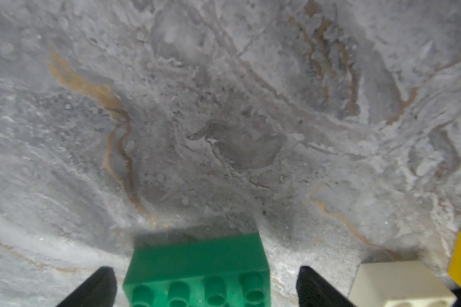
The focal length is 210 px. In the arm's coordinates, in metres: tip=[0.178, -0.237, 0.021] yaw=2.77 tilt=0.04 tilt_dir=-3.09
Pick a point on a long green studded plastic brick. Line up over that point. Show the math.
Long green studded plastic brick: at (196, 256)
Spot straight below the gripper: (206, 279)
Error right in the image ≈ -0.004 m
Error up in the image ≈ 0.007 m
Image right, in the arm's axes = (cos(yaw), sin(yaw)) = (cos(2.77), sin(2.77)) = (-0.932, 0.363)
Image up, in the arm's axes = (-sin(yaw), cos(yaw)) = (-0.363, -0.932)
Move = error right * image right + error up * image up = -0.004 * (-0.932, 0.363) + 0.007 * (-0.363, -0.932) = (0.001, -0.008) m
Target = tip + move = (0.178, -0.237) + (0.001, -0.008) = (0.179, -0.245) m
Distance to move = sqrt(0.001^2 + (-0.008)^2) = 0.008 m
Already lined up (within 0.02 m)? 0.008 < 0.02, so yes
